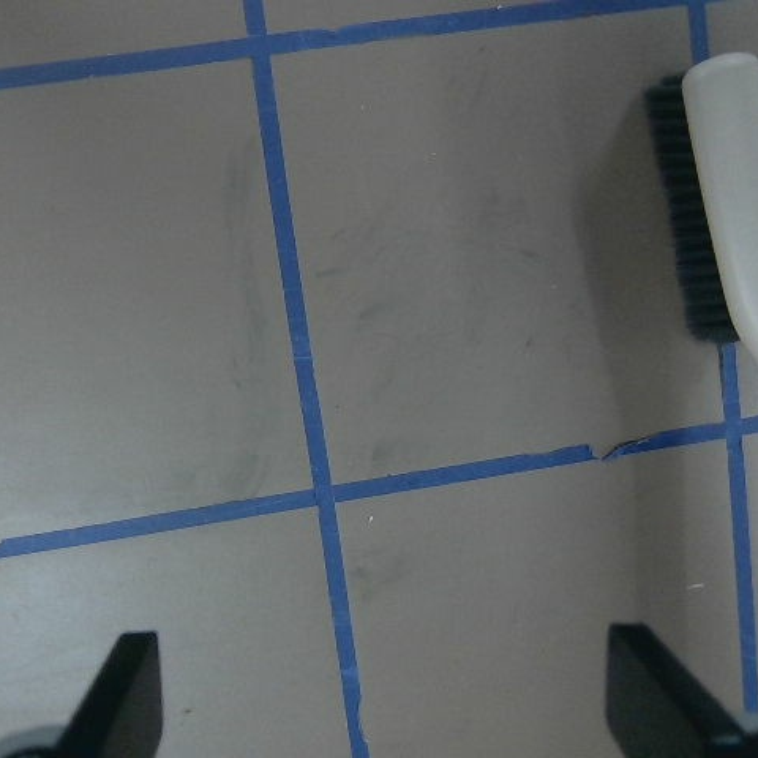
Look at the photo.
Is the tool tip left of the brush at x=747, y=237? Yes
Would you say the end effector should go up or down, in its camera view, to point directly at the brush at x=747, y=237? Up
